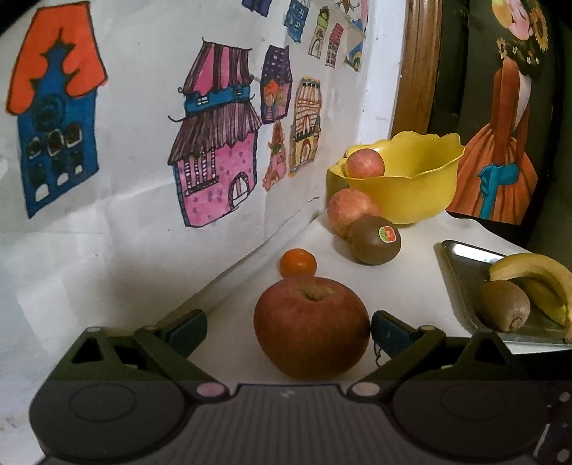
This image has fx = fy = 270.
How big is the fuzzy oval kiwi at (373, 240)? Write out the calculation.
Real size ≈ 5.8 cm
Edges: (363, 215), (383, 264)
Size in the image = √((383 − 363)² + (264 − 215)²) = 53 px
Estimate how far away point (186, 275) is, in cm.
15.0
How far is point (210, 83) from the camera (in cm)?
12.2
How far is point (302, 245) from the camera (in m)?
0.304
